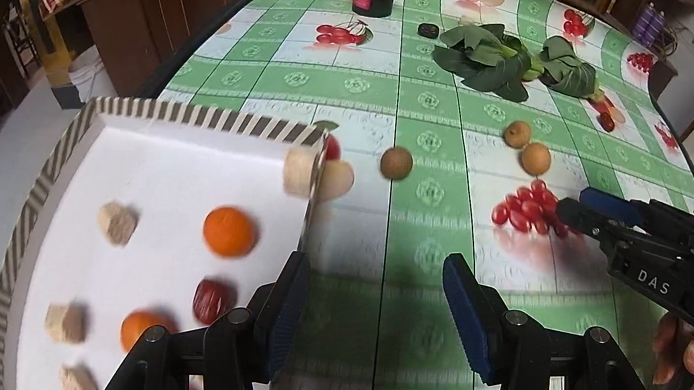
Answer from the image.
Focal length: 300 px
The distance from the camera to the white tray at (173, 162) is 0.185 meters.
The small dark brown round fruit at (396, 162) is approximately 0.022 meters in width.
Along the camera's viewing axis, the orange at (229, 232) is 0.147 meters out.
